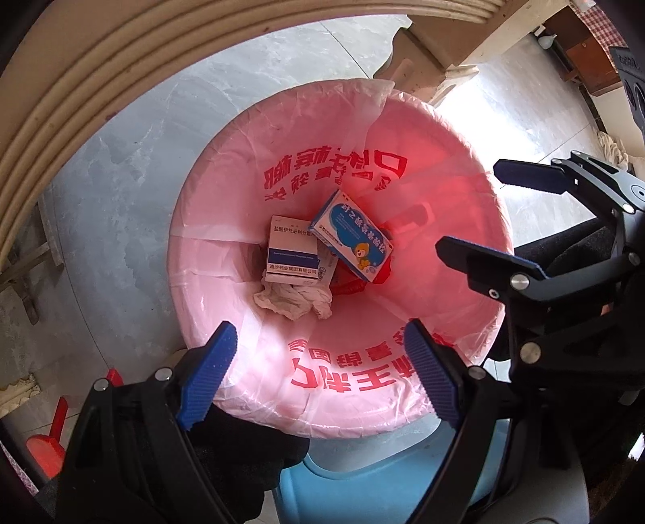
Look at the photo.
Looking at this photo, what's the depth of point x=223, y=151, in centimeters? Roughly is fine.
I'd estimate 13 centimeters.

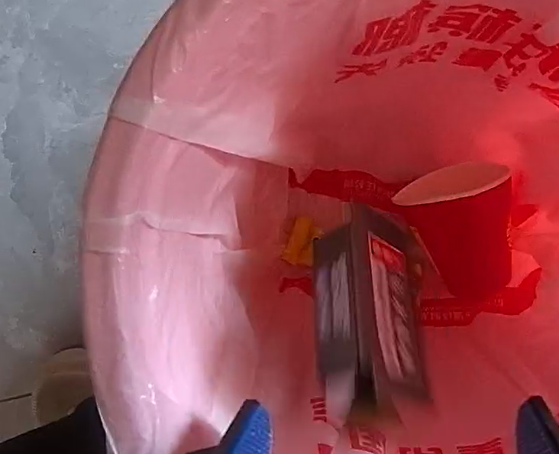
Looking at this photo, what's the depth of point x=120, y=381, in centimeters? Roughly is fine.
I'd estimate 10 centimeters.

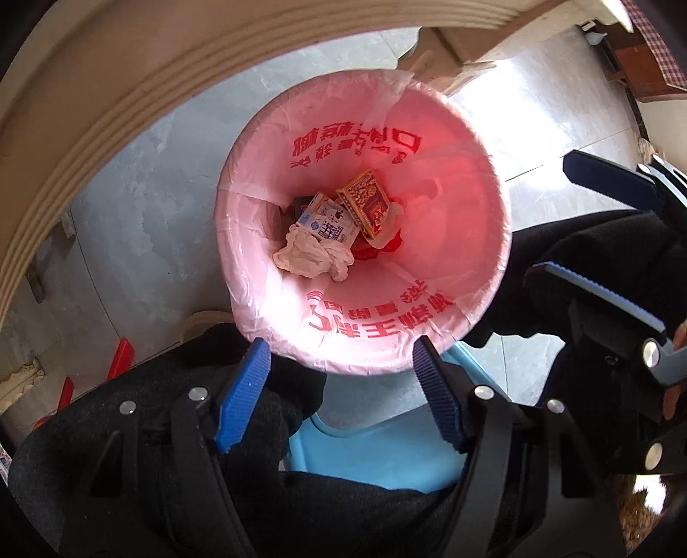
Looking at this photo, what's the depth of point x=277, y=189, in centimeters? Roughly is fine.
I'd estimate 29 centimeters.

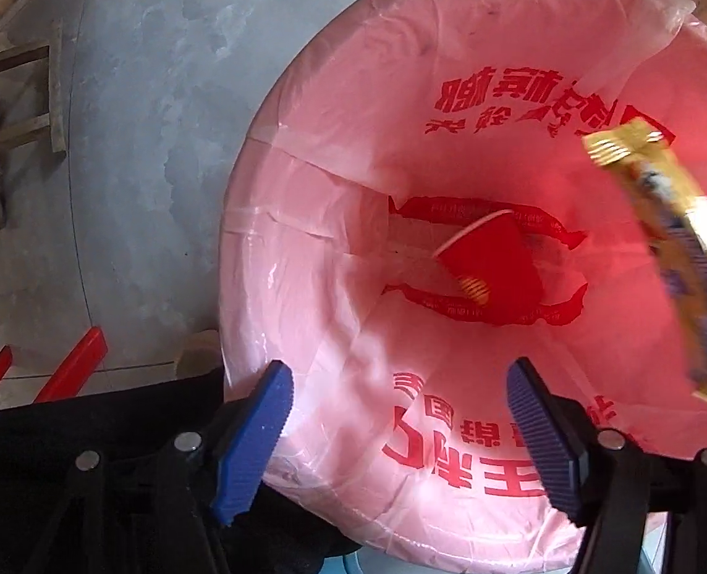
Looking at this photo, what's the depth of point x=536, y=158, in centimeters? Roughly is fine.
I'd estimate 25 centimeters.

